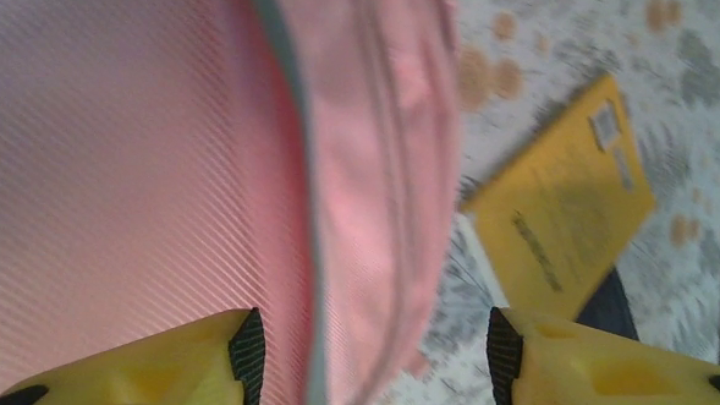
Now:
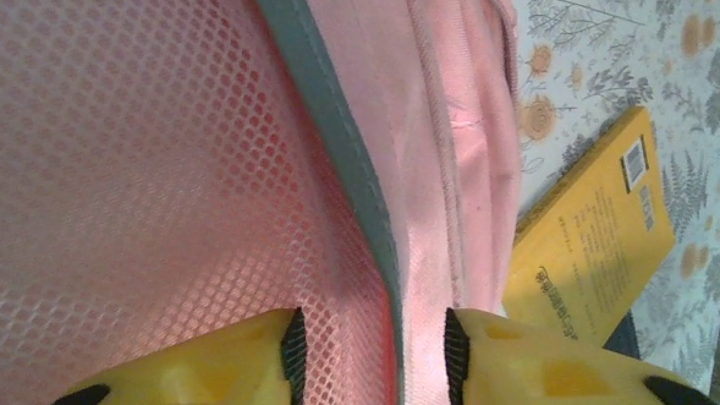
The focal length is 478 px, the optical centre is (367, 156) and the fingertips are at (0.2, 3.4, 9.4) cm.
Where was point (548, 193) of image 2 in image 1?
[520, 147]
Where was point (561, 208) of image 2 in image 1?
[533, 160]
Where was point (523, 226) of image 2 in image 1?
[497, 175]
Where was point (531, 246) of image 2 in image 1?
[504, 192]
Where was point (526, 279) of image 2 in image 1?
[501, 222]
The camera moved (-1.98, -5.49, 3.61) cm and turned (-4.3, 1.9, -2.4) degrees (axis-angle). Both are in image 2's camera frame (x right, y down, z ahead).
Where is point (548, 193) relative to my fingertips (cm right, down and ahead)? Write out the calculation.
Match in image 1: (520, 147)
Lens distortion: small
Without the rotation = (520, 147) rotated by (4.3, -1.9, 2.4) degrees = (504, 117)
Disparity in y = 117 − 193 = -76 px
Pixels from centre = 117 − 156 = -39 px
Depth = (focal length × move down − pixels from centre × move ahead) / disparity = (478 × (-5.49) − (-39) × 3.61) / (-76) = (-2624.22 − (-140.79)) / (-76) = -2483.43 / (-76) = 32.7 cm
Right of the camera = (x − centre x) × depth / focal length = (548 − 367) × 32.7 / 478 = 12.4 cm
Down from the camera = (y − centre y) × depth / focal length = (193 − 156) × 32.7 / 478 = 2.5 cm
From the fingertips = (right, down, depth) − fingertips = (12.4, 2.5, 32.7) − (0.2, 3.4, 9.4) = (12.2, -0.9, 23.3) cm
Would closing now pinch that exact spot? no
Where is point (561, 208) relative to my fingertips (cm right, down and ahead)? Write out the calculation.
Match in image 1: (533, 160)
Lens distortion: small
Without the rotation = (533, 160) rotated by (4.3, -1.9, 2.4) degrees = (516, 131)
Disparity in y = 131 − 208 = -77 px
Pixels from centre = 131 − 156 = -25 px
Depth = (focal length × move down − pixels from centre × move ahead) / disparity = (478 × (-5.49) − (-25) × 3.61) / (-77) = (-2624.22 − (-90.25)) / (-77) = -2533.97 / (-77) = 32.9 cm
Right of the camera = (x − centre x) × depth / focal length = (561 − 367) × 32.9 / 478 = 13.4 cm
Down from the camera = (y − centre y) × depth / focal length = (208 − 156) × 32.9 / 478 = 3.6 cm
From the fingertips = (right, down, depth) − fingertips = (13.4, 3.6, 32.9) − (0.2, 3.4, 9.4) = (13.2, 0.2, 23.5) cm
Would closing now pinch that exact spot? no
